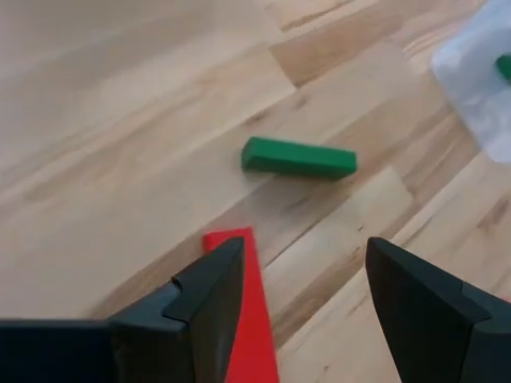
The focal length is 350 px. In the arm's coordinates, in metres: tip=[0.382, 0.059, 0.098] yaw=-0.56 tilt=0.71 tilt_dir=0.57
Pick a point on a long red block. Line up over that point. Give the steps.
Long red block: pixel (248, 320)
Going straight down, the gripper lands at: (236, 273)
Offset right in the picture ≈ 0.006 m
Offset up in the picture ≈ -0.027 m
Picture right, in the arm's axes = (cos(yaw), sin(yaw)) = (cos(-0.56), sin(-0.56)) = (0.847, -0.531)
Picture up, in the arm's axes = (-sin(yaw), cos(yaw)) = (0.531, 0.847)
Move = offset right × picture right + offset up × picture up = 0.006 × (0.847, -0.531) + (-0.027) × (0.531, 0.847) = (-0.009, -0.026) m
Target = tip + move = (0.382, 0.059) + (-0.009, -0.026) = (0.373, 0.033) m
Length of the move = √((-0.009)² + (-0.026)²) = 0.028 m
Lined up before the move (within 0.02 m)? 0.028 ≥ 0.02, so no
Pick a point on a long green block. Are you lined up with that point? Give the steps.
Long green block: pixel (299, 159)
Going straight down, the gripper lands at: (236, 273)
Offset right in the picture ≈ 0.032 m
Offset up in the picture ≈ 0.069 m
Picture right, in the arm's axes = (cos(yaw), sin(yaw)) = (cos(-0.56), sin(-0.56)) = (0.847, -0.531)
Picture up, in the arm's axes = (-sin(yaw), cos(yaw)) = (0.531, 0.847)
Move = offset right × picture right + offset up × picture up = 0.032 × (0.847, -0.531) + 0.069 × (0.531, 0.847) = (0.064, 0.041) m
Target = tip + move = (0.382, 0.059) + (0.064, 0.041) = (0.446, 0.100) m
Length of the move = √(0.064² + 0.041²) = 0.076 m
Lined up (within 0.02 m)? 0.076 ≥ 0.02, so no
